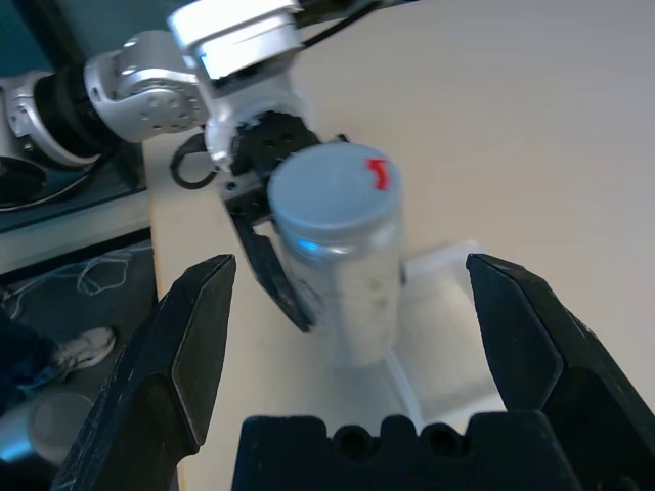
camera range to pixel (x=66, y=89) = 255 millimetres
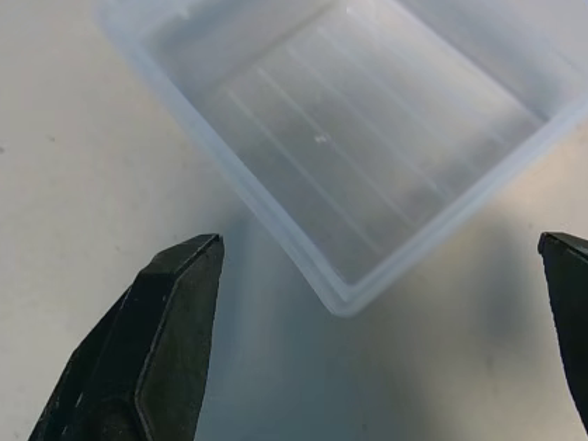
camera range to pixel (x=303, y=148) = 176 millimetres
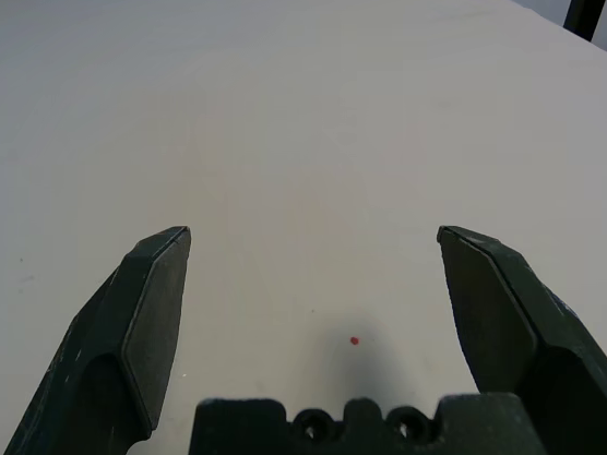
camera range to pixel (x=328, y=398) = 142 millimetres
